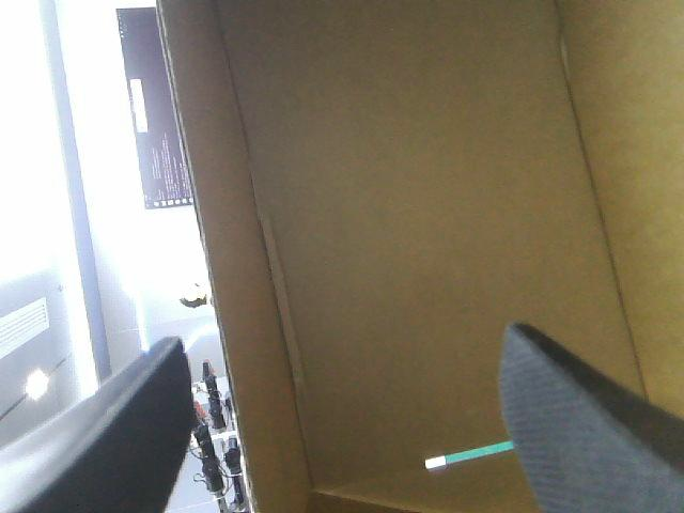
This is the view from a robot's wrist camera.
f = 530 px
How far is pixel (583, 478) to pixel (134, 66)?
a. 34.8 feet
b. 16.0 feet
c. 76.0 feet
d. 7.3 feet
b

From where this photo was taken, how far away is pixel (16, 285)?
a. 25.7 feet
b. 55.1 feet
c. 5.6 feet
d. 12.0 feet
d

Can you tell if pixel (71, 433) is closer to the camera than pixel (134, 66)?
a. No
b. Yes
b

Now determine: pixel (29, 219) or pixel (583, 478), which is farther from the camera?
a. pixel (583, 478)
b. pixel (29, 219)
b

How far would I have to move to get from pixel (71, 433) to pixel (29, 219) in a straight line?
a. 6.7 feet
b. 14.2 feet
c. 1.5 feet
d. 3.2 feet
b

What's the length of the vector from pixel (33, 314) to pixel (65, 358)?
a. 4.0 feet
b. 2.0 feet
b

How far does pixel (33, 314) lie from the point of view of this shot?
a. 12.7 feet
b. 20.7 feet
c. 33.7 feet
a

